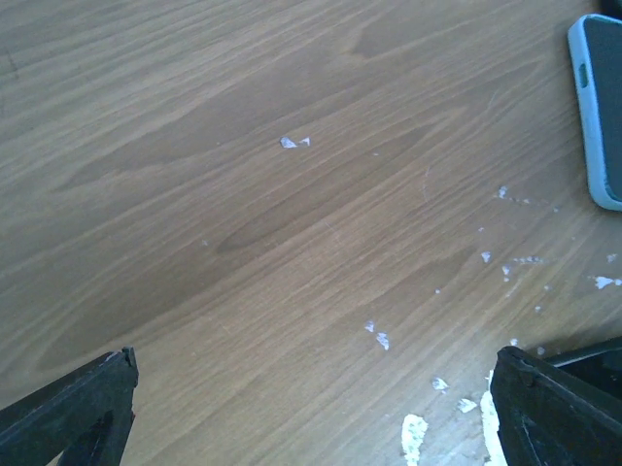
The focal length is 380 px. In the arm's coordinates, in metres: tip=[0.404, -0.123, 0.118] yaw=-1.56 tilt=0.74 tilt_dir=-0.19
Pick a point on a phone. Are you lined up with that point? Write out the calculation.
Phone: pixel (595, 38)
Going straight down, the gripper lands at: (276, 359)
Gap right in the image ≈ 0.228 m
Gap up in the image ≈ 0.219 m
Image right, in the arm's axes = (cos(yaw), sin(yaw)) = (cos(-1.56), sin(-1.56)) = (0.011, -1.000)
Image up, in the arm's axes = (-sin(yaw), cos(yaw)) = (1.000, 0.011)
Move = gap right × image right + gap up × image up = 0.228 × (0.011, -1.000) + 0.219 × (1.000, 0.011) = (0.222, -0.226) m
New position = tip + move = (0.404, -0.123) + (0.222, -0.226) = (0.626, -0.349) m
Distance to move = √(0.222² + (-0.226)²) = 0.317 m
Lined up (within 0.02 m)? 0.317 ≥ 0.02, so no
